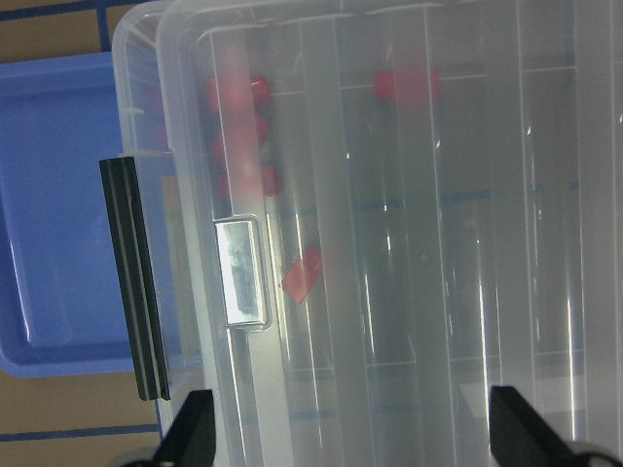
the surface at (527,408) depth estimate:
12.7 cm.
range to the surface at (106,383):
51.9 cm.
the surface at (36,50) z distance from camera:
47.4 cm.
range to the surface at (153,329):
31.9 cm.
depth reading for the surface at (155,396):
32.3 cm.
camera range to the surface at (91,90):
47.7 cm.
